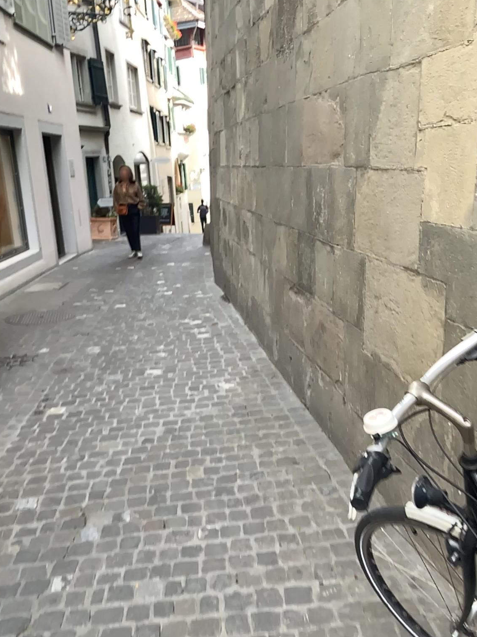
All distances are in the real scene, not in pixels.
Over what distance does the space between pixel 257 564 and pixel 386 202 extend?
56.8 inches

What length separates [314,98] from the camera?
336 cm

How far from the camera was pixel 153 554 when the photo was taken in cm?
260

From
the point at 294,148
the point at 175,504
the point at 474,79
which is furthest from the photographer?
the point at 294,148

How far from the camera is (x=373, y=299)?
280 cm

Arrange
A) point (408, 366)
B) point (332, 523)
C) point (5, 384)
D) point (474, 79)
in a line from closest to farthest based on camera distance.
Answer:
point (474, 79)
point (408, 366)
point (332, 523)
point (5, 384)

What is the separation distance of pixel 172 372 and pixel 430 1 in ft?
10.5

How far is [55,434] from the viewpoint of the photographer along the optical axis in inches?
153

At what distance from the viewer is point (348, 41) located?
286 centimetres

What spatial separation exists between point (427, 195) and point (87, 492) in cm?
203

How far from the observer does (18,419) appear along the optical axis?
418 cm

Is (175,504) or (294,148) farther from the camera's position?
(294,148)

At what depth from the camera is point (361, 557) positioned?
1800 millimetres

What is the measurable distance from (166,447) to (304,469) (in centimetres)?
80

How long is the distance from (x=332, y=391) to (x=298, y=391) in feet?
2.59

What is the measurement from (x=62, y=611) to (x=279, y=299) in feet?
8.54

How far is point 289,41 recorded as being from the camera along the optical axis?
387 cm

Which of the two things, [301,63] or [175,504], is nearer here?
[175,504]

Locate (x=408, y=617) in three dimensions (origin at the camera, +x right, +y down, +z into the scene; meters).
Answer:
(0.48, 0.85, 1.91)

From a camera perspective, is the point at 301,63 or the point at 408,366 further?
the point at 301,63

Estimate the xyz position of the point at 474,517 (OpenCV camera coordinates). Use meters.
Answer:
(0.48, 0.40, 1.36)

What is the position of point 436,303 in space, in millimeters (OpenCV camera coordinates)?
(639, -49, 2196)

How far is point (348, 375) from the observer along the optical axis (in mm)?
3120
